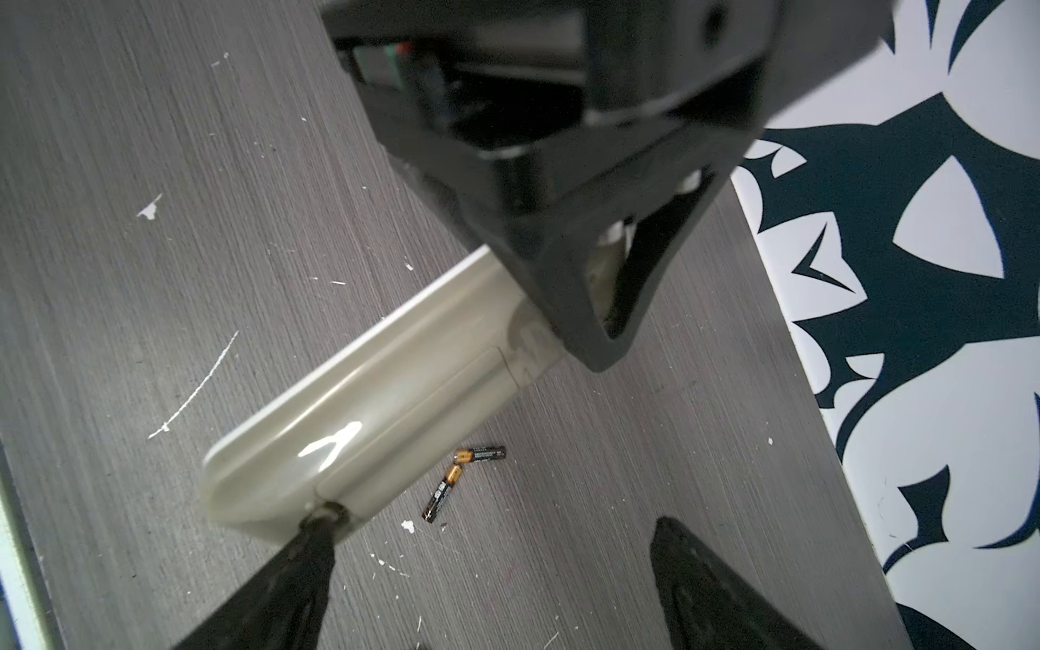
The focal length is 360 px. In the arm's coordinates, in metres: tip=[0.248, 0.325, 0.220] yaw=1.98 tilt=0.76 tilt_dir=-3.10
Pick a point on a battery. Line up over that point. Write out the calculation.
Battery: at (453, 475)
Going straight down, the gripper lands at: (404, 458)
Error right in the image ≈ 0.037 m
Error up in the image ≈ -0.013 m
Image right, in the arm's axes = (cos(yaw), sin(yaw)) = (cos(1.98), sin(1.98)) = (-0.398, 0.917)
Image up, in the arm's axes = (-sin(yaw), cos(yaw)) = (-0.917, -0.398)
Move = error right · image right + error up · image up = 0.037 · (-0.398, 0.917) + (-0.013) · (-0.917, -0.398) = (-0.003, 0.039) m
Goal = tip + move = (0.248, 0.325) + (-0.003, 0.039) = (0.245, 0.364) m
Distance to move = √((-0.003)² + 0.039²) = 0.039 m
Lined up before moving (within 0.02 m)? 0.039 ≥ 0.02, so no
